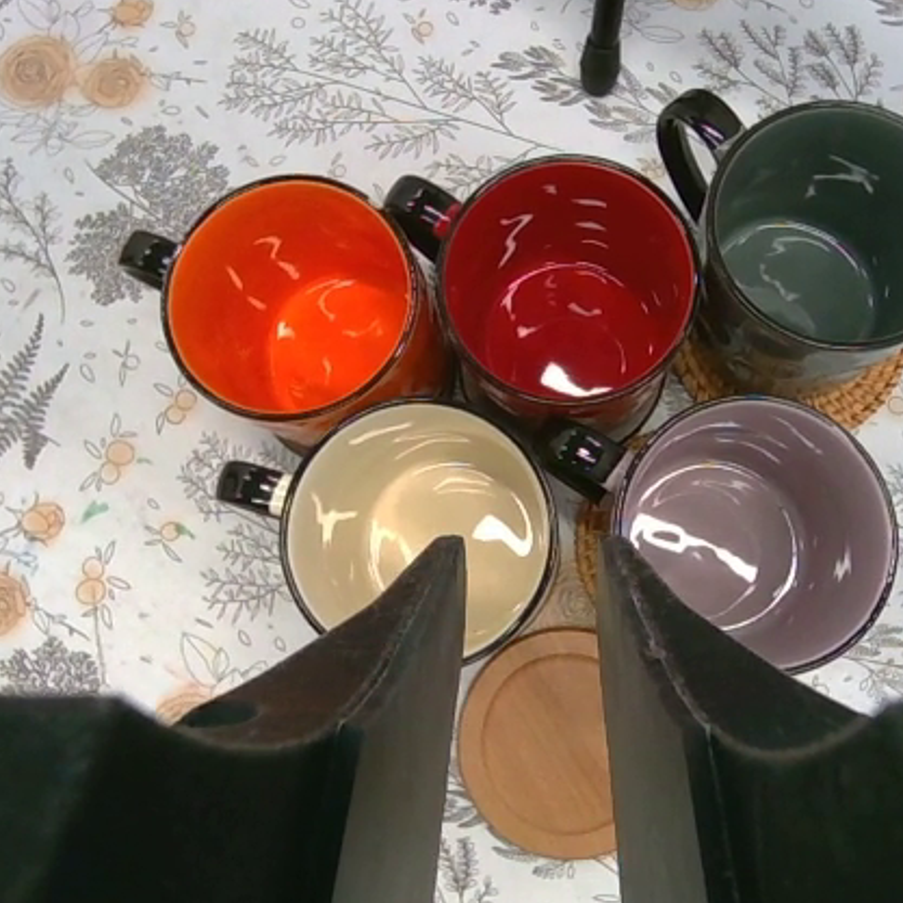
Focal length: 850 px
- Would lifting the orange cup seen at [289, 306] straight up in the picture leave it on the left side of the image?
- yes
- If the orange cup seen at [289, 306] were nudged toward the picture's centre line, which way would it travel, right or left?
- right
